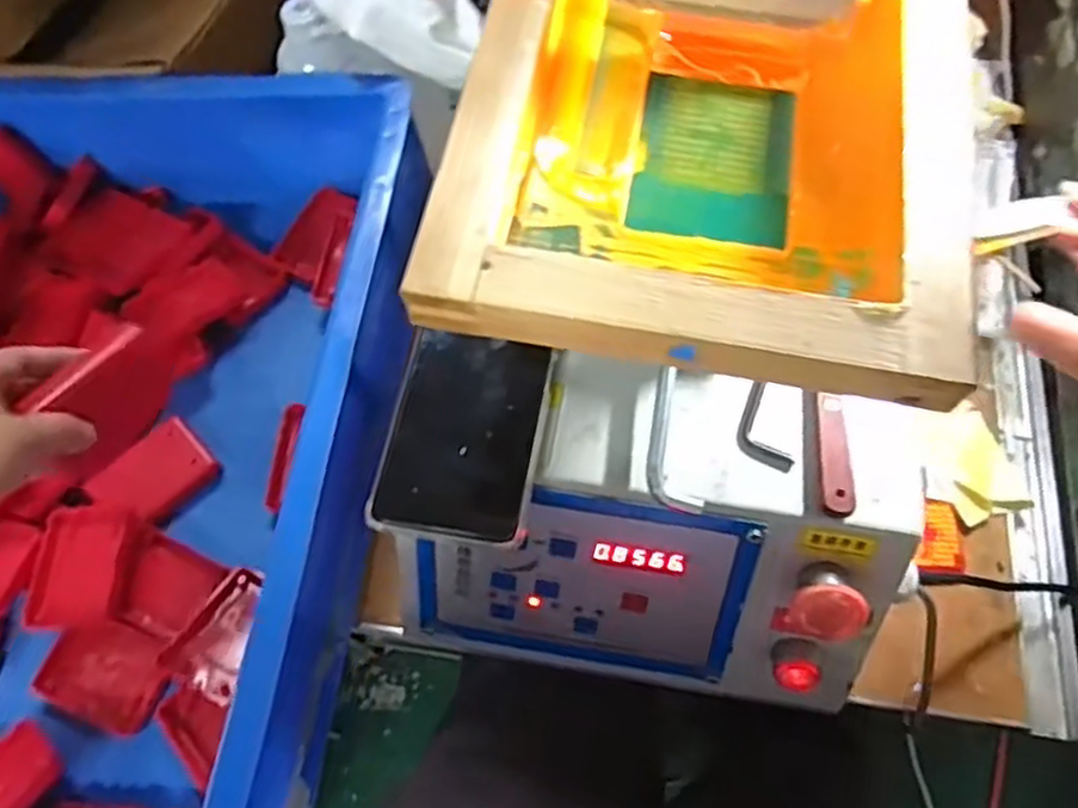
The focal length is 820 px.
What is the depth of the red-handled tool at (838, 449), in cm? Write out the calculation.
Edge pixels: (832, 396), (839, 518)
Actual size across the view ≈ 6.3 cm
Size in pixels = sqrt((839 - 832)^2 + (518 - 396)^2) = 122 px
Depth = focal length * actual size / size in pixels = 820 * 6.3 / 122 = 42.3 cm
